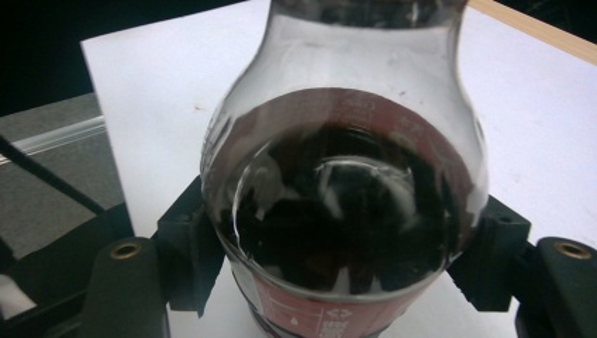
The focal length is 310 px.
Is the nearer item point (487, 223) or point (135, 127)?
point (487, 223)

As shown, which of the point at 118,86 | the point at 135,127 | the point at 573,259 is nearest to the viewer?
the point at 573,259

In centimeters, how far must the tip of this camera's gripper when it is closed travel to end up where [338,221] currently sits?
5.3

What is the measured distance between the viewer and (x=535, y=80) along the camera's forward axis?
32.5 cm

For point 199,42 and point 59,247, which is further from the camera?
point 199,42

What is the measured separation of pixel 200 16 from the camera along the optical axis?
1.403ft

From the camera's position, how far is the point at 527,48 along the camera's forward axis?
366mm

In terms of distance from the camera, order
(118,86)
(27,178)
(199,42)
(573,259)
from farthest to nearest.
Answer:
1. (27,178)
2. (199,42)
3. (118,86)
4. (573,259)

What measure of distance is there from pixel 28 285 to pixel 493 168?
42.1 centimetres

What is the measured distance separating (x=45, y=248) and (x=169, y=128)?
0.183 meters

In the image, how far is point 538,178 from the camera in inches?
9.67

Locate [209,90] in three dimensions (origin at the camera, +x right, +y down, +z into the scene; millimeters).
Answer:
(-93, -82, 321)

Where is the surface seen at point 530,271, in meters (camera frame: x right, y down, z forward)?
(0.051, 0.022, 0.066)

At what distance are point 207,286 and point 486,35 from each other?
0.449m

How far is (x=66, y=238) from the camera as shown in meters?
0.316

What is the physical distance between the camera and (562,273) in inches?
2.24

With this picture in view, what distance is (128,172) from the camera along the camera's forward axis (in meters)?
0.254

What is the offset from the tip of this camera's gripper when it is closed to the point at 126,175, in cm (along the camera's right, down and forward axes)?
(-15.1, -0.1, 14.0)

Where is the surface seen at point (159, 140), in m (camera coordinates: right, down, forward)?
(-0.125, -0.026, 0.277)

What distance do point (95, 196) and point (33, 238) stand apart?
195mm

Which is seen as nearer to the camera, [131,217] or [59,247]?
[131,217]

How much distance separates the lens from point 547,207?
0.749 ft

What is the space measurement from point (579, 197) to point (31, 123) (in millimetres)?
1629

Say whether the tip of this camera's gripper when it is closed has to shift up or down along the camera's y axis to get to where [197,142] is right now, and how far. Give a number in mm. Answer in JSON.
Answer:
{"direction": "up", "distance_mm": 30}

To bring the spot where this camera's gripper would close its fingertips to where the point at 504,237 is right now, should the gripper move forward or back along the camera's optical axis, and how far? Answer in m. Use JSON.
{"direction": "back", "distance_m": 0.041}

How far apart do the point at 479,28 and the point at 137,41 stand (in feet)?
1.445

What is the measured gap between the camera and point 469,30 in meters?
0.393
